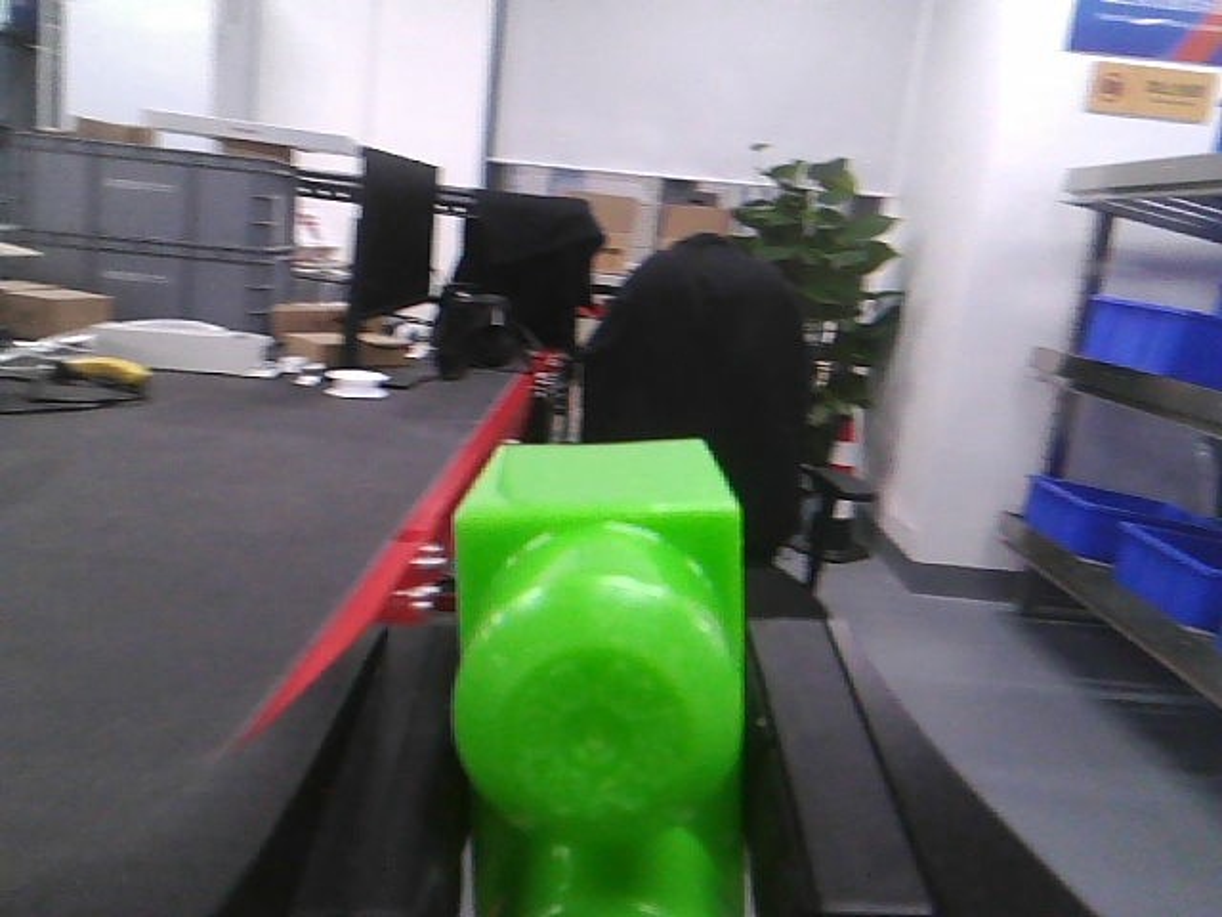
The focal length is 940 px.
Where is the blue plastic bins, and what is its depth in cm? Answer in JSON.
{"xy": [1144, 344], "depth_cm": 235.6}
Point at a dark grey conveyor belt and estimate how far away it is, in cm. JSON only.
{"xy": [174, 518], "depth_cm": 106.3}
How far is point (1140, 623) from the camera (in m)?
2.251
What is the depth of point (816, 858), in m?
0.074
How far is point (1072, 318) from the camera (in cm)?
290.4
